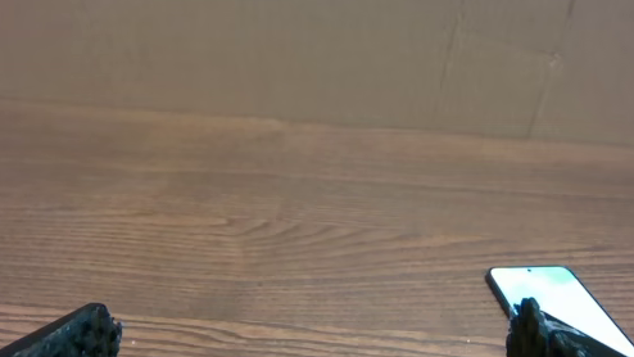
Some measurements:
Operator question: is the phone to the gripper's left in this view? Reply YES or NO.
NO.
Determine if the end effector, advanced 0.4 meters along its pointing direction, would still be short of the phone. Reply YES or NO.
NO.
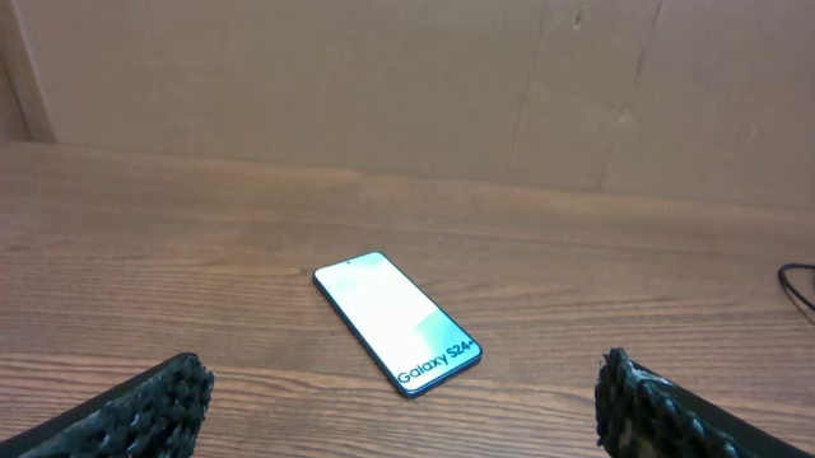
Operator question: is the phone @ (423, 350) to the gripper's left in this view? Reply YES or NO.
NO.
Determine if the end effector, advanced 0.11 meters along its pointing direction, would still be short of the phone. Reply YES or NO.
YES.
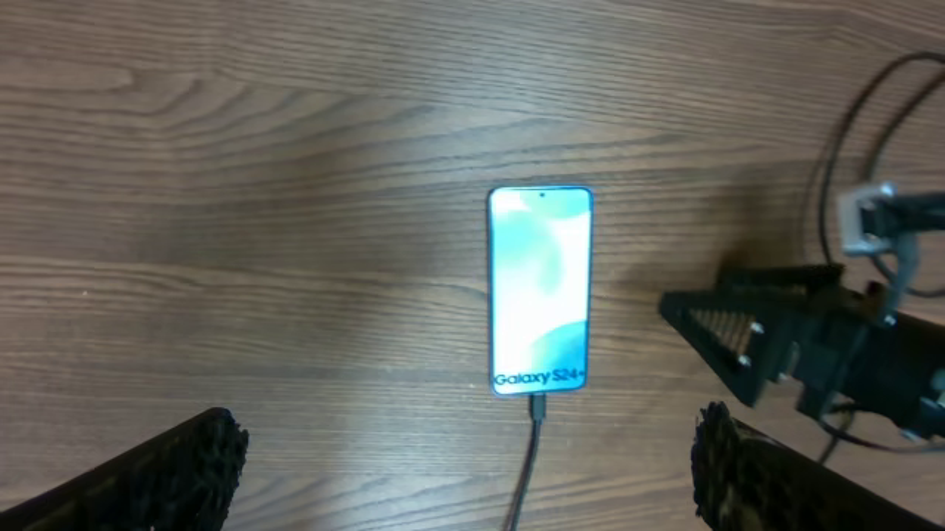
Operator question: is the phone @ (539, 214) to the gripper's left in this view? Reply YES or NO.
NO.
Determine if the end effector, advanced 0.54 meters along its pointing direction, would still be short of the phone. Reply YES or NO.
NO.
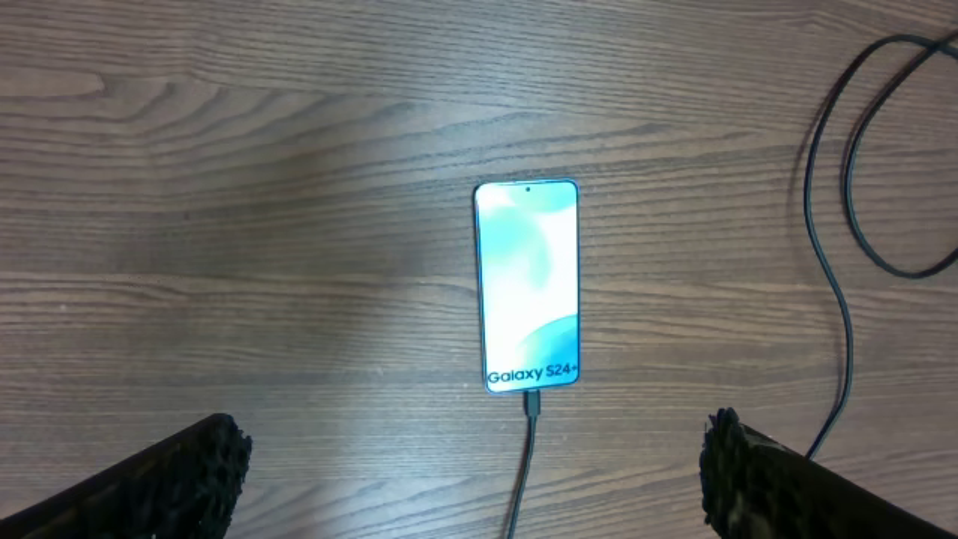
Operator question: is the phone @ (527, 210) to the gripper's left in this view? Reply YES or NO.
NO.
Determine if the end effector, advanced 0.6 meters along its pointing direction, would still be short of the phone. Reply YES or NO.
NO.
